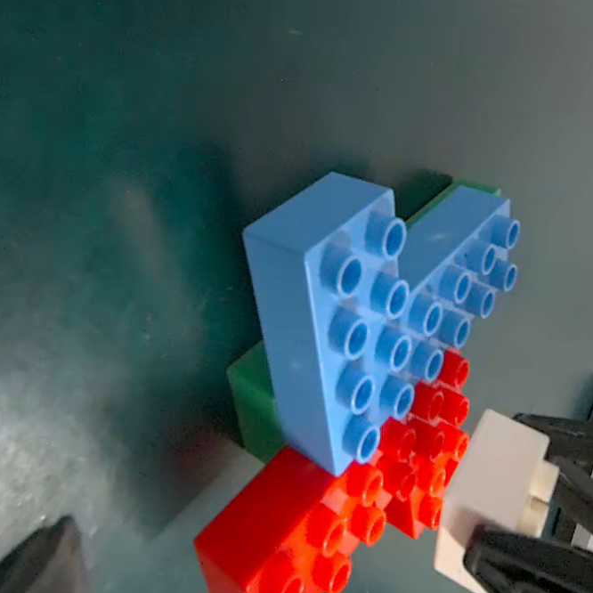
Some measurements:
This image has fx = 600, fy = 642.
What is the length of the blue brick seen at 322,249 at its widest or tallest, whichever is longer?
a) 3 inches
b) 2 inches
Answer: a
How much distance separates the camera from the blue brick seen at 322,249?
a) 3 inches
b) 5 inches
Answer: b
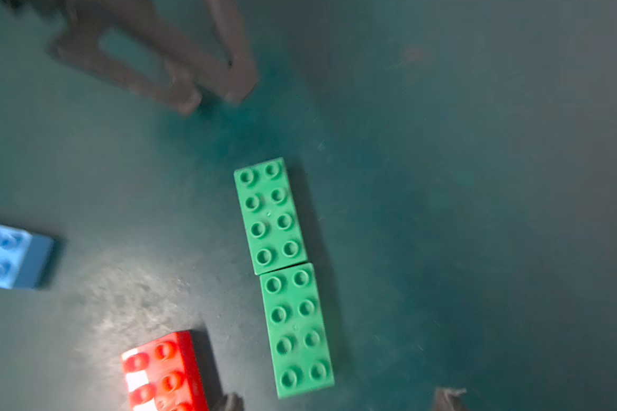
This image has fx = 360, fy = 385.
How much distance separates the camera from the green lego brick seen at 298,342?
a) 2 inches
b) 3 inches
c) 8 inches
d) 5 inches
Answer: c
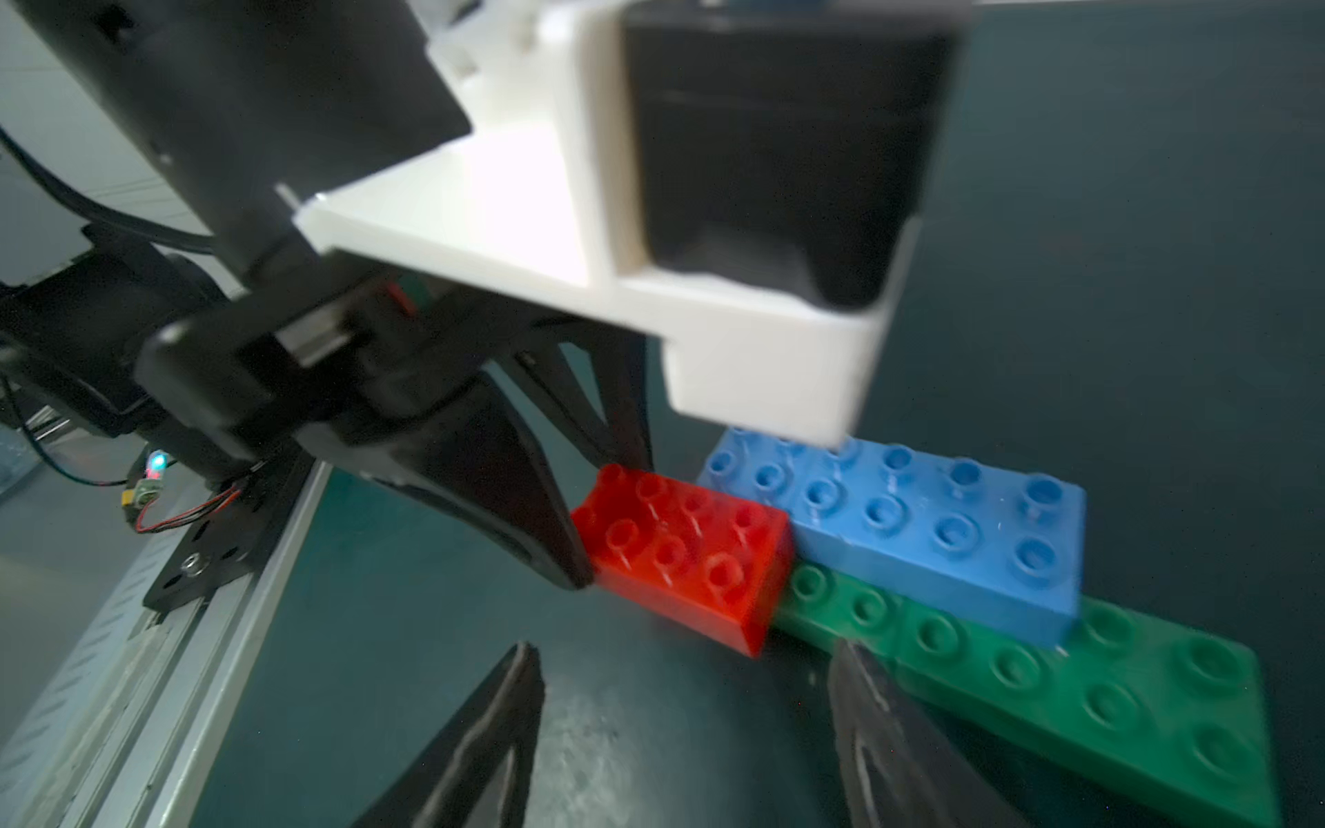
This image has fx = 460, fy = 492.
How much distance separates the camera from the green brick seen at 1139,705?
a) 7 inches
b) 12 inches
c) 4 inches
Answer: c
